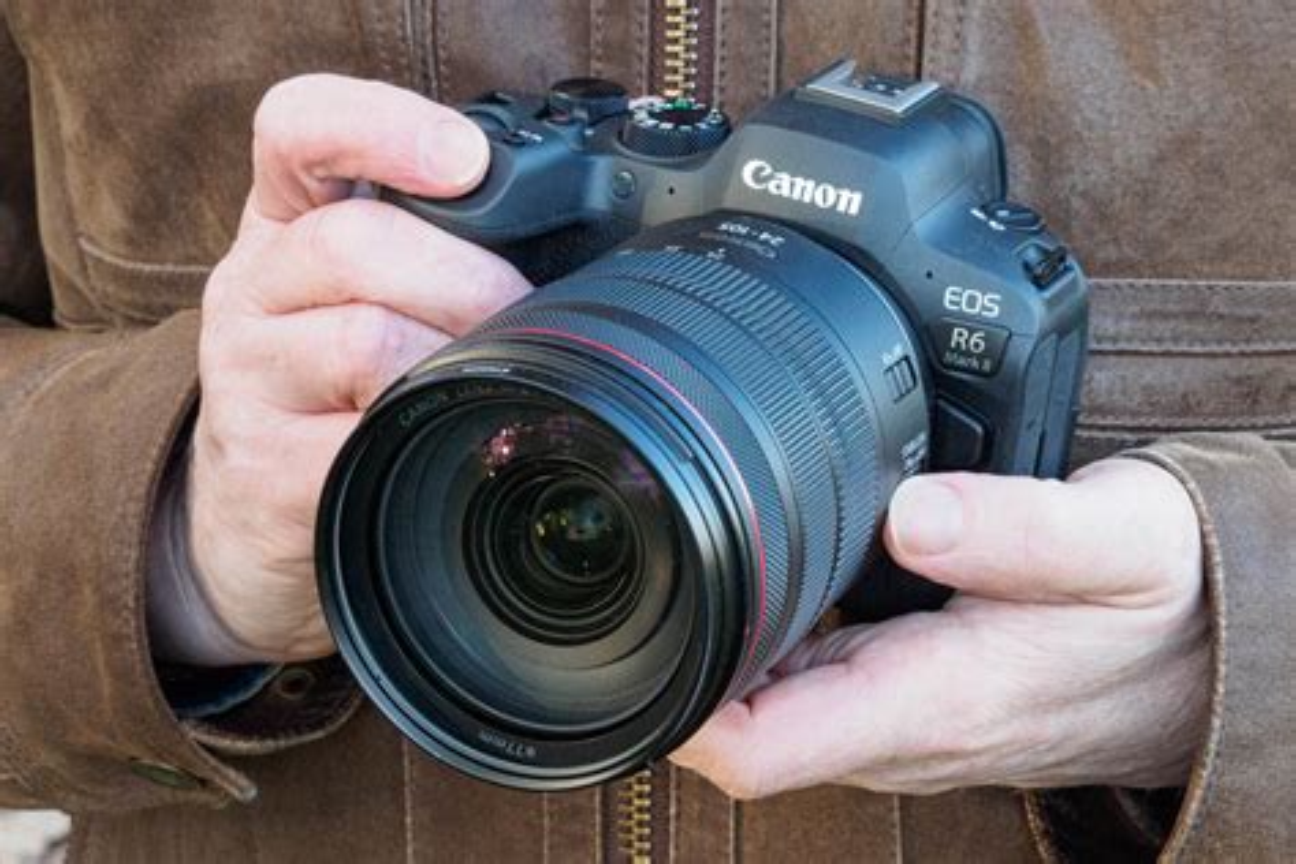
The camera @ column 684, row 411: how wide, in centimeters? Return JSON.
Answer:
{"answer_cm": 13.3}
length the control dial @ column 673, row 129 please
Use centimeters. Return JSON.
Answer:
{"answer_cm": 2.3}
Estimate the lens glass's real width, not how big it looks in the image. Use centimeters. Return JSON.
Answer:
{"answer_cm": 6.1}
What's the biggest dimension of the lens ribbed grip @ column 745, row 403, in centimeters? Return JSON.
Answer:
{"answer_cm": 7.7}
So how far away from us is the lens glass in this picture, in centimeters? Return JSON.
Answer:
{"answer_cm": 66.8}
